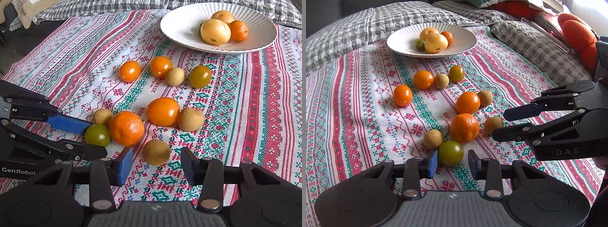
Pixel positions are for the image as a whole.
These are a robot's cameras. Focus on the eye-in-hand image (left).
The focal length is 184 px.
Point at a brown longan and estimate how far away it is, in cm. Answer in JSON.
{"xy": [155, 152], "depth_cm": 16.7}
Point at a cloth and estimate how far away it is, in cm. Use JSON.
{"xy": [280, 101], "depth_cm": 20.0}
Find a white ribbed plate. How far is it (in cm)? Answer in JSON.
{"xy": [177, 24], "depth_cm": 31.8}
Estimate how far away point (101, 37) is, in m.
0.385
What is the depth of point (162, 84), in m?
0.258
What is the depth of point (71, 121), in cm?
18.7
